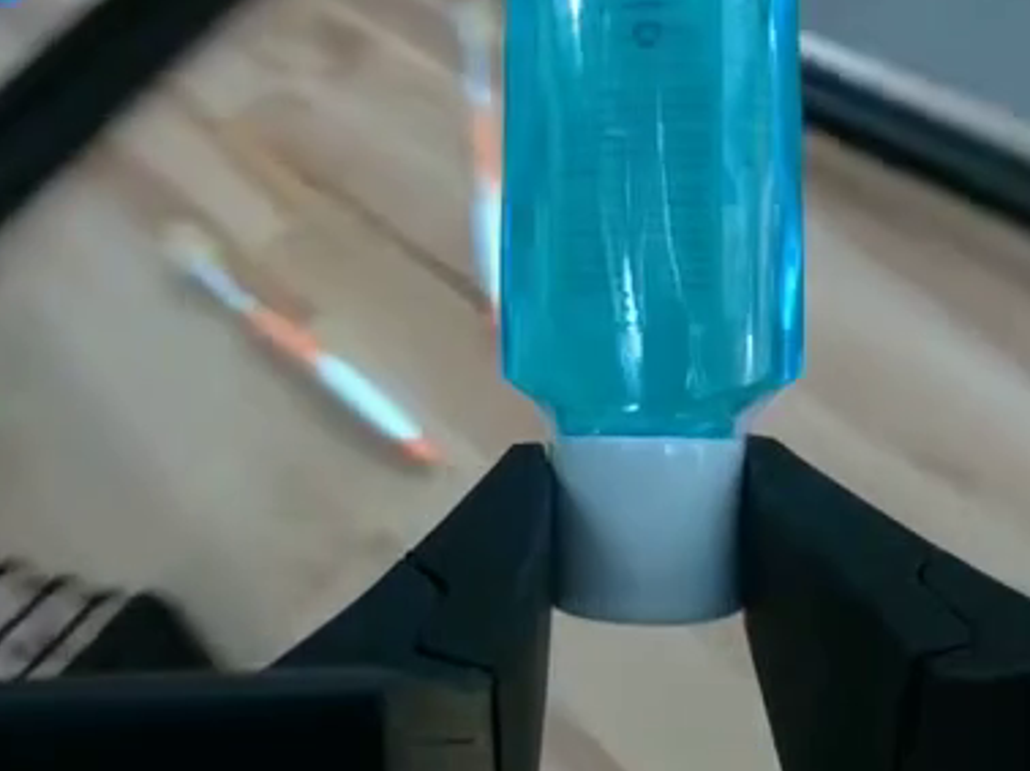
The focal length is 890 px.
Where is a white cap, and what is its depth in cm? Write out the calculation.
Position in the image: (647, 486)
Edge pixels: (647, 439), (647, 622)
Size in pixels = 622 - 439 = 183 px
Physical size ~ 1.9 cm
Depth = focal length * physical size / size in pixels = 890 * 1.9 / 183 = 9.2 cm
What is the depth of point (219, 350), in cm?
39.0
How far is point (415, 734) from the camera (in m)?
0.044
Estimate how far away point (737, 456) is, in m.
0.097
